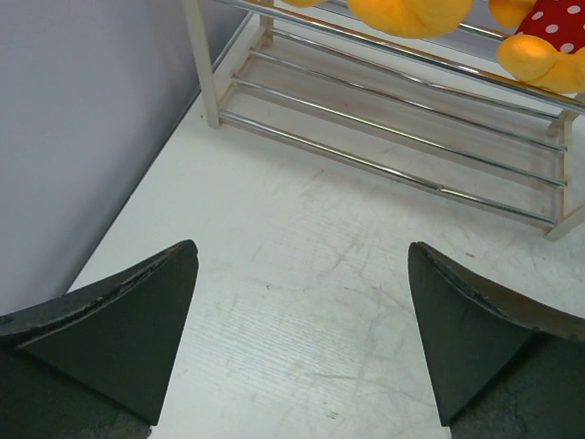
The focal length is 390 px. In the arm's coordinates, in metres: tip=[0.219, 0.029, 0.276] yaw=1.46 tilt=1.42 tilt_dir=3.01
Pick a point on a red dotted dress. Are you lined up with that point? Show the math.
Red dotted dress: at (584, 7)
Where the gripper would land if lowered vertically: (283, 361)
Gap right in the image ≈ 0.202 m
Gap up in the image ≈ 0.211 m
Image right, in the arm's axes = (cos(yaw), sin(yaw)) = (cos(1.46), sin(1.46)) = (0.111, 0.994)
Image up, in the arm's axes = (-sin(yaw), cos(yaw)) = (-0.994, 0.111)
Move = gap right × image right + gap up × image up = 0.202 × (0.111, 0.994) + 0.211 × (-0.994, 0.111) = (-0.187, 0.224) m
New position = tip + move = (0.219, 0.029) + (-0.187, 0.224) = (0.032, 0.253) m
Length of the move = √((-0.187)² + 0.224²) = 0.292 m
Lined up (within 0.02 m)? 0.292 ≥ 0.02, so no
